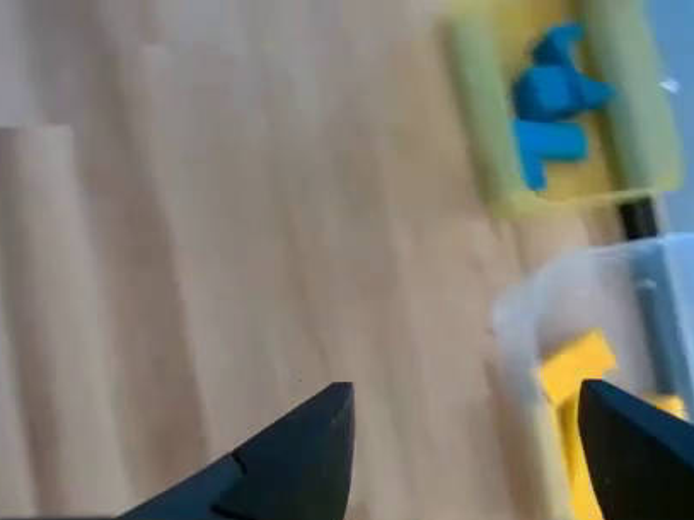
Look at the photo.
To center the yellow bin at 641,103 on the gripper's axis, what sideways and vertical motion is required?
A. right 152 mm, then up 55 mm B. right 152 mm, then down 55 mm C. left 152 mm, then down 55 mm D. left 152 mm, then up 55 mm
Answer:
A.
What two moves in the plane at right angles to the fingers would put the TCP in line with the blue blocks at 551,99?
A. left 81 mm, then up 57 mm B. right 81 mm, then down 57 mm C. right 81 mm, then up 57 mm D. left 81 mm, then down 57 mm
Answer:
C.
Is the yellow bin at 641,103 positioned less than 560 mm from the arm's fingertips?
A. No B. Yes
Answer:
B.
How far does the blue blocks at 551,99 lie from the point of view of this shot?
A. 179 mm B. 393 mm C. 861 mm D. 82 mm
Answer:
B.
